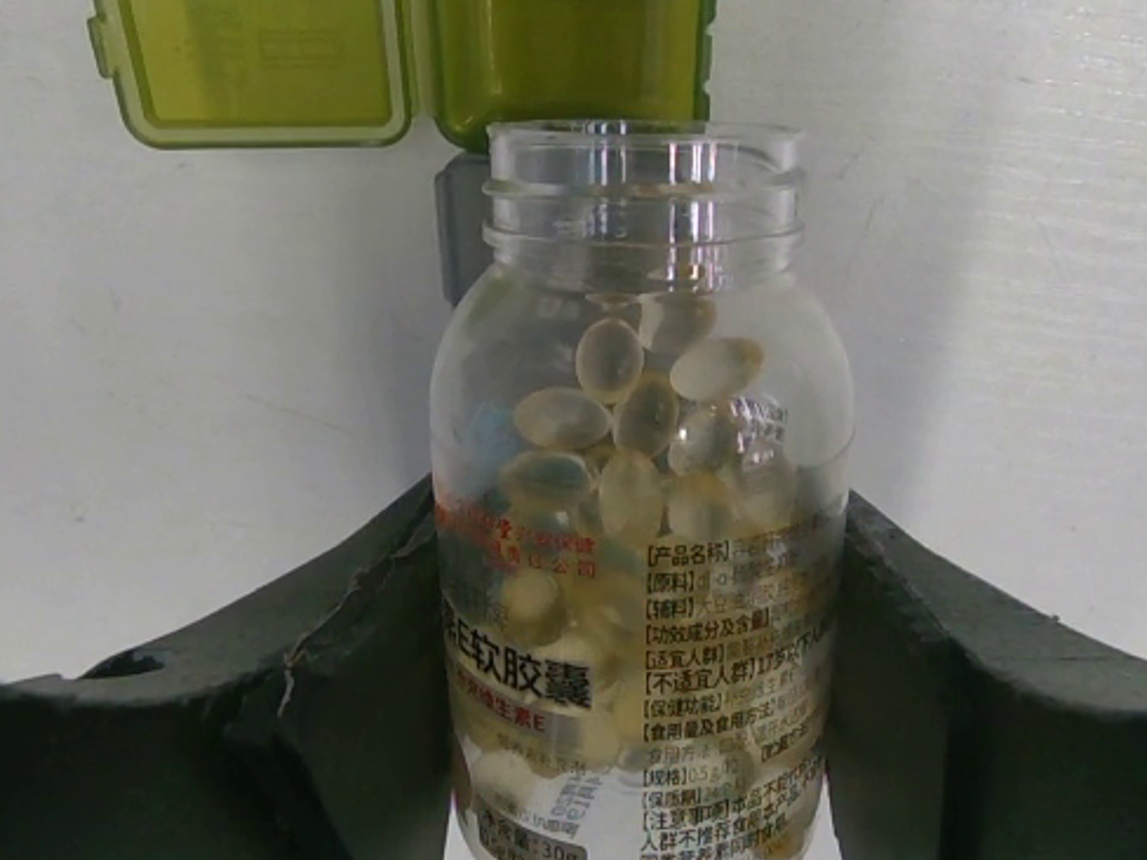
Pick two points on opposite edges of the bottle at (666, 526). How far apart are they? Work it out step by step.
Actual size: about 4.7 cm
Opposite edges: (438, 526), (842, 526)
Apparent size = 842 - 438 = 404 px
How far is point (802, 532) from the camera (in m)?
0.101
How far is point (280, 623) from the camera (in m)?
0.083
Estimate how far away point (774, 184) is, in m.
0.098
